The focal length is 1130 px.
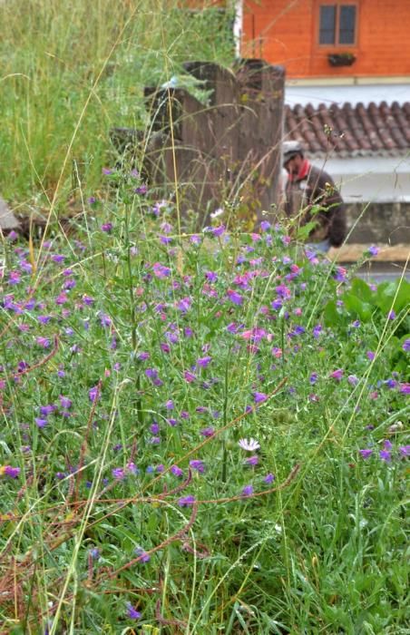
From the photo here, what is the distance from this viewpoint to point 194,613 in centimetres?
213

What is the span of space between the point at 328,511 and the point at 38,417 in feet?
2.11

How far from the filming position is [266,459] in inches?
98.1

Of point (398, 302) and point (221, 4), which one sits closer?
point (398, 302)

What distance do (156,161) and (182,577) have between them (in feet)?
12.3

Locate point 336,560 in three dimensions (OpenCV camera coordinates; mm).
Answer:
(257, 476, 2219)

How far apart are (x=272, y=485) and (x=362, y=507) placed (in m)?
0.19

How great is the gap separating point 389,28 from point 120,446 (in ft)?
89.4

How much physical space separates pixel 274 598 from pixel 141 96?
15.1 feet

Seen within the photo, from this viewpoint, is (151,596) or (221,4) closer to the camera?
(151,596)

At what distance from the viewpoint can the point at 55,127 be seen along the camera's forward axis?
5.72 m

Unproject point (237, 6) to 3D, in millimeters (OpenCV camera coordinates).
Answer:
(332, -3208, 11688)

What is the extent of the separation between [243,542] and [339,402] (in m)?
0.43

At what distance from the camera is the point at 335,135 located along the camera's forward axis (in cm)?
312

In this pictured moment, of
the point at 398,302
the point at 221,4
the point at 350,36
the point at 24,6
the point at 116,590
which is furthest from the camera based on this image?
the point at 350,36

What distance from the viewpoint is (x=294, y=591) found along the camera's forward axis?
2150 millimetres

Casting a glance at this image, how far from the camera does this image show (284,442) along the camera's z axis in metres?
2.36

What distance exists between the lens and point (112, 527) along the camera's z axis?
2.14 m

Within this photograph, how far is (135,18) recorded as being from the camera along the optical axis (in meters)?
6.69

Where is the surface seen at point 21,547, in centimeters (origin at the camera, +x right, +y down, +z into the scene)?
(-38, 47, 233)

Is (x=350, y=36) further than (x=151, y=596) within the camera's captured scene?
Yes

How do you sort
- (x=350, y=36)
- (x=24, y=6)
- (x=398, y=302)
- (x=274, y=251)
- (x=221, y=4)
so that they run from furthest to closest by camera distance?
(x=350, y=36) → (x=221, y=4) → (x=24, y=6) → (x=398, y=302) → (x=274, y=251)

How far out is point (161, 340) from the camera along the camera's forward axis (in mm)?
2797
